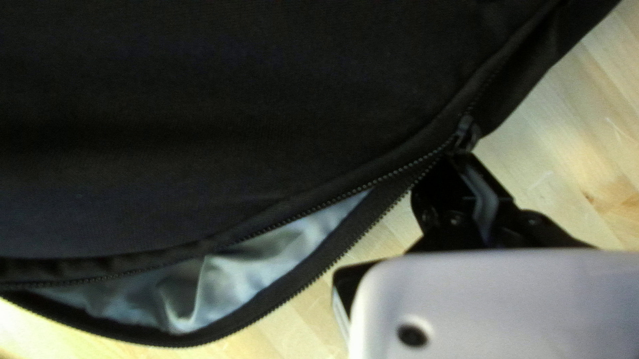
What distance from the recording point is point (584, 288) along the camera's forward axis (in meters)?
0.07

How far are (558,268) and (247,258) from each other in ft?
0.32

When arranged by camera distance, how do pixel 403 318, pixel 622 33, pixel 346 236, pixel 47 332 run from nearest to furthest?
pixel 403 318, pixel 346 236, pixel 622 33, pixel 47 332

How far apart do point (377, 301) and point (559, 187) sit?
21.7 cm

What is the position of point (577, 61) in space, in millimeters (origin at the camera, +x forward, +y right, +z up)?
(224, 169, 73)

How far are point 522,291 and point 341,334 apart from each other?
0.19 meters

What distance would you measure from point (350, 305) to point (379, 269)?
0.058ft

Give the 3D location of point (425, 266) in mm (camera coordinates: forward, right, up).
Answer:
(76, 24, -20)

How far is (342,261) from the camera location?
23.6 centimetres

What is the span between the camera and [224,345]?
24.2cm

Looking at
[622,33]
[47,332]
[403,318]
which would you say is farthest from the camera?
[47,332]

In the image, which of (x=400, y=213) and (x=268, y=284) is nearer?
(x=268, y=284)

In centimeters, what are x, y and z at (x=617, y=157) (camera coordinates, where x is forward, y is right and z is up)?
(22.6, 19.7, 1.2)

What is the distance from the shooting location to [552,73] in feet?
0.74

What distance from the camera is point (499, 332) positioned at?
6.3 cm

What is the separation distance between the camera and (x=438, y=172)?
140mm

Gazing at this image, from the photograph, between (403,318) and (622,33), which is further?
(622,33)

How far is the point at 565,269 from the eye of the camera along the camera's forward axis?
7.5 cm

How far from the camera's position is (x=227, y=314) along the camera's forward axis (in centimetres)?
13.5

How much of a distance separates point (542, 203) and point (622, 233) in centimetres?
5.6

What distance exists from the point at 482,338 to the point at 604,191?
0.758ft

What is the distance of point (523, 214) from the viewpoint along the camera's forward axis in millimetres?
116

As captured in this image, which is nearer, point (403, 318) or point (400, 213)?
point (403, 318)
